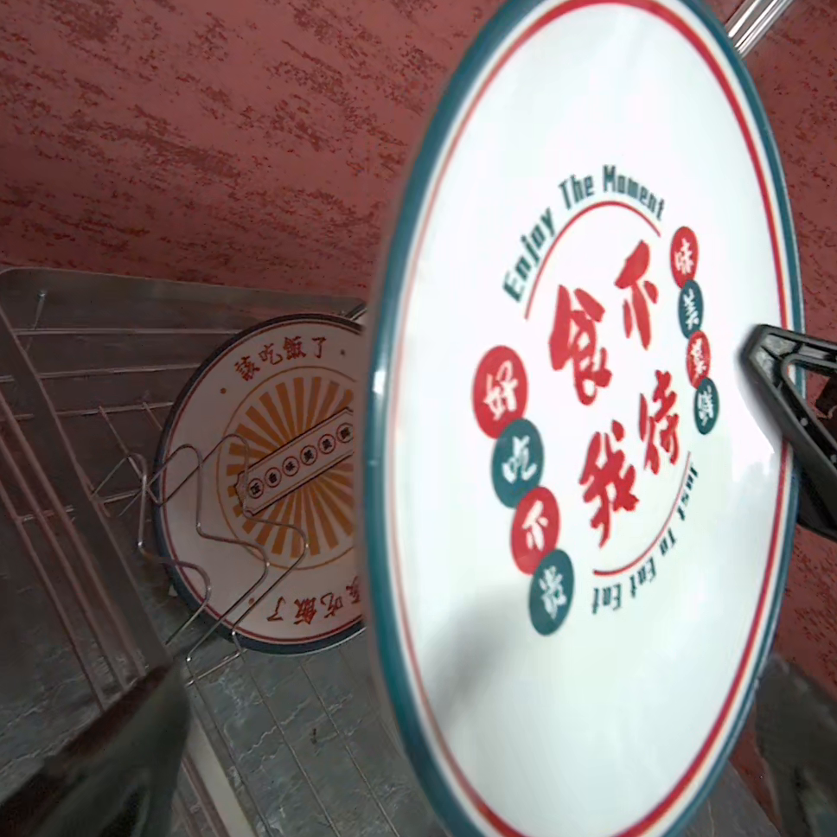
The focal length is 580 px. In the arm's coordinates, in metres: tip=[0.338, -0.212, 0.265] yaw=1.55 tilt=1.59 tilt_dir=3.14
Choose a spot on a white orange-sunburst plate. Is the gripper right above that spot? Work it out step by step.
White orange-sunburst plate: at (266, 532)
Spot straight below the gripper: (450, 712)
Offset right in the image ~ 0.001 m
Offset up in the image ~ 0.210 m
Image right, in the arm's axes = (cos(yaw), sin(yaw)) = (cos(1.55), sin(1.55)) = (0.021, 1.000)
Image up, in the arm's axes = (-sin(yaw), cos(yaw)) = (-1.000, 0.021)
Move = offset right * image right + offset up * image up = 0.001 * (0.021, 1.000) + 0.210 * (-1.000, 0.021) = (-0.210, 0.005) m
Target = tip + move = (0.338, -0.212) + (-0.210, 0.005) = (0.128, -0.207) m
Distance to move = sqrt((-0.210)**2 + 0.005**2) = 0.210 m
Lined up (within 0.02 m)? 0.210 >= 0.02, so no
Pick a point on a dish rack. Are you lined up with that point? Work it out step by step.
Dish rack: at (301, 802)
Spot straight below the gripper: (450, 712)
Offset right in the image ~ 0.088 m (as if seen from straight overhead; perspective puts the point's pixel left of the landing spot)
Offset up in the image ~ 0.128 m (as if seen from straight overhead; perspective puts the point's pixel below the landing spot)
Image right, in the arm's axes = (cos(yaw), sin(yaw)) = (cos(1.55), sin(1.55)) = (0.021, 1.000)
Image up, in the arm's axes = (-sin(yaw), cos(yaw)) = (-1.000, 0.021)
Move = offset right * image right + offset up * image up = 0.088 * (0.021, 1.000) + 0.128 * (-1.000, 0.021) = (-0.126, 0.091) m
Target = tip + move = (0.338, -0.212) + (-0.126, 0.091) = (0.212, -0.121) m
Distance to move = sqrt((-0.126)**2 + 0.091**2) = 0.155 m
Lined up (within 0.02 m)? 0.155 >= 0.02, so no
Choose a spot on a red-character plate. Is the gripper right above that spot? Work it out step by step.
Red-character plate: at (578, 478)
Spot straight below the gripper: (450, 712)
Offset right in the image ~ 0.022 m
Offset up in the image ~ 0.055 m
Image right, in the arm's axes = (cos(yaw), sin(yaw)) = (cos(1.55), sin(1.55)) = (0.021, 1.000)
Image up, in the arm's axes = (-sin(yaw), cos(yaw)) = (-1.000, 0.021)
Move = offset right * image right + offset up * image up = 0.022 * (0.021, 1.000) + 0.055 * (-1.000, 0.021) = (-0.055, 0.023) m
Target = tip + move = (0.338, -0.212) + (-0.055, 0.023) = (0.283, -0.189) m
Distance to move = sqrt((-0.055)**2 + 0.023**2) = 0.060 m
Lined up (within 0.02 m)? 0.060 >= 0.02, so no
